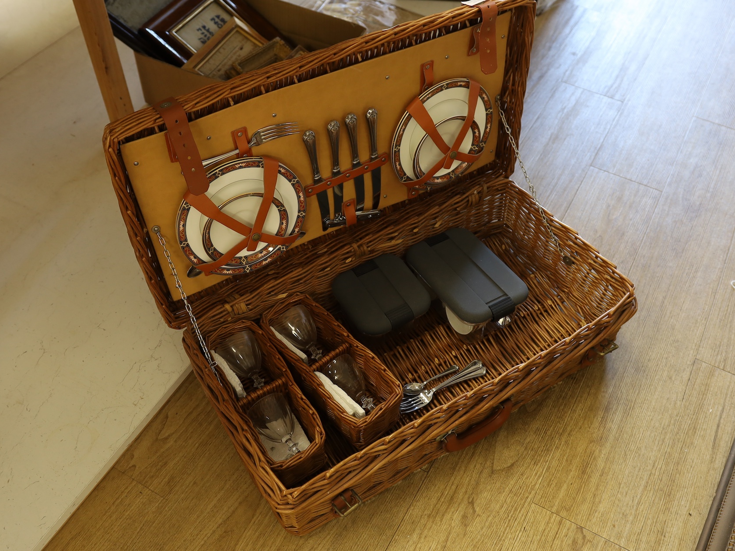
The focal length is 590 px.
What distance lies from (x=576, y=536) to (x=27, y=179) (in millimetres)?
1605

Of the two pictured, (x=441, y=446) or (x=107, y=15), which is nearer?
(x=441, y=446)

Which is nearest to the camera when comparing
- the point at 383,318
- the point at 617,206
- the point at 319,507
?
the point at 319,507

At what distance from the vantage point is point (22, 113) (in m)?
1.79

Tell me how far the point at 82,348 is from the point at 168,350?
19cm

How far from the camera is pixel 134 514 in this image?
1084 millimetres

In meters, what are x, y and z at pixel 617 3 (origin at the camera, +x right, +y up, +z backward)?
(0.97, 1.06, -2.30)

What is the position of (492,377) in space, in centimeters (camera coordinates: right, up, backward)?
(25, -20, -117)

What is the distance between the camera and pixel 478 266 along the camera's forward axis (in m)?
1.21

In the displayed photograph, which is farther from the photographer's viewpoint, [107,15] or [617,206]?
[617,206]

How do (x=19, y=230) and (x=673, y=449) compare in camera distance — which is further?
(x=19, y=230)

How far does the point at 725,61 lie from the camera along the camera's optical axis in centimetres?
206

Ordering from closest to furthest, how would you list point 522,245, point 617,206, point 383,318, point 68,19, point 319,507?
point 319,507 < point 383,318 < point 522,245 < point 617,206 < point 68,19

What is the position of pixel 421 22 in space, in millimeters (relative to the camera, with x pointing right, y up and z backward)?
(93, 434, -1012)

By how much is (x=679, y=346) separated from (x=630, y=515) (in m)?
0.43

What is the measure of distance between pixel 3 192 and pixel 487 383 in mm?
1386

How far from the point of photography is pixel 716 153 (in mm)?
1773

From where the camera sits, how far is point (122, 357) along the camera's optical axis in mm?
1302

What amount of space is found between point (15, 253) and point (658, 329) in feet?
5.14

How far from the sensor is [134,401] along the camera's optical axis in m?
1.23

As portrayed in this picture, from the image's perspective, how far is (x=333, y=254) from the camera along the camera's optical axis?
119 centimetres

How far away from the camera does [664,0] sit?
2.32m

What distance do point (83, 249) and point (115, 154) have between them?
2.43 feet
